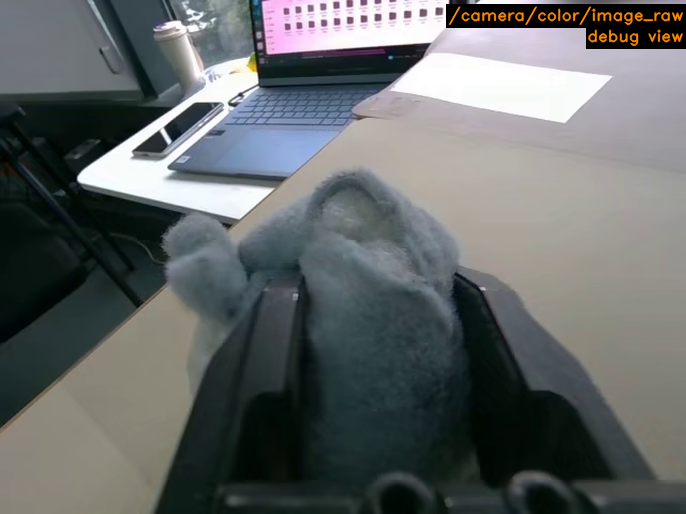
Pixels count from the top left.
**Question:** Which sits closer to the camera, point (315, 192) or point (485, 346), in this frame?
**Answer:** Point (485, 346).

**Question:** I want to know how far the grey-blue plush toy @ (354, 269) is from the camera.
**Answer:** 7.7 centimetres.

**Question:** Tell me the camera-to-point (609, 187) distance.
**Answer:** 14.8 centimetres.

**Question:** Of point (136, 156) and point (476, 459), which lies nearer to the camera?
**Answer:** Point (476, 459).

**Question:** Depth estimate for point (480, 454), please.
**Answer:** 7.4 centimetres.

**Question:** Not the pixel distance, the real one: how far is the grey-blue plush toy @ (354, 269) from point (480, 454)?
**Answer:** 4.0 centimetres.

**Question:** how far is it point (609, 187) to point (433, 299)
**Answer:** 11.2 centimetres.

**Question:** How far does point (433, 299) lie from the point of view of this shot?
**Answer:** 7.4 centimetres.

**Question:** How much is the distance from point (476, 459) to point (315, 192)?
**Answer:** 6.2 centimetres.

